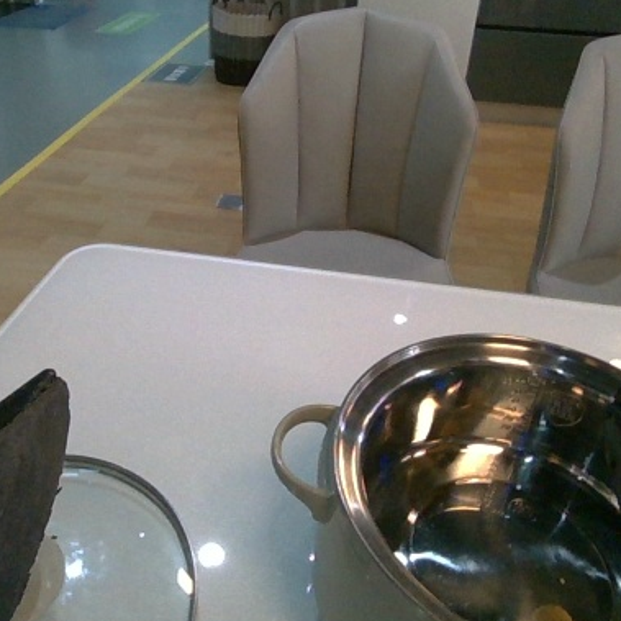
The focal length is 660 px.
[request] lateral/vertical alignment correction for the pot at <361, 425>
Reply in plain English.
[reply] Correction is 0.045 m to the right and 0.219 m down.
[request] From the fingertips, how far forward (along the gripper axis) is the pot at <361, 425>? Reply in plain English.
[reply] 0.220 m from the fingertips.
